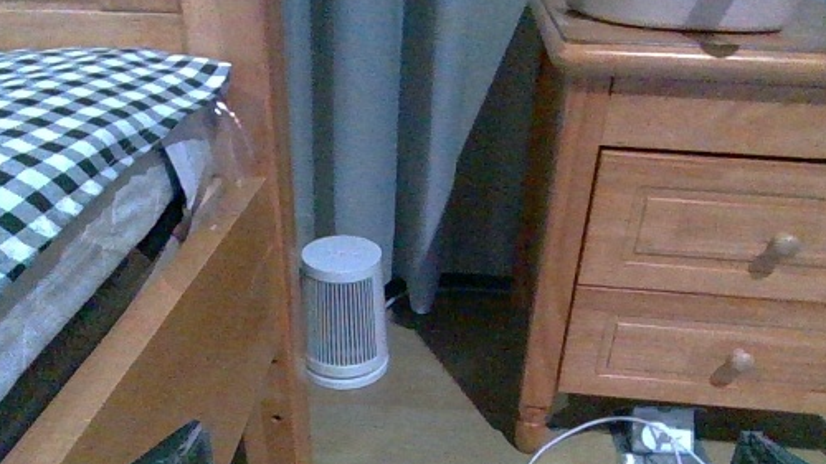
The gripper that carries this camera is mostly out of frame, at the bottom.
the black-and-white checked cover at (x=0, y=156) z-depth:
28.5 cm
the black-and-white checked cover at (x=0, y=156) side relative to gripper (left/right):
Left
